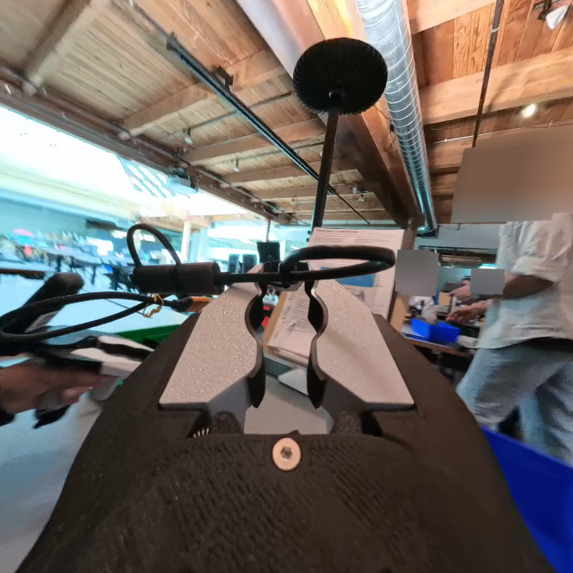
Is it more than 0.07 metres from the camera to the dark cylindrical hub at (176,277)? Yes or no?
Yes
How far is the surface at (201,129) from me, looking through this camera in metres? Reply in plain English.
Depth: 4.43 metres.
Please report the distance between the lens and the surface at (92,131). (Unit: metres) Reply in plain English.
Close to 4.31 metres.
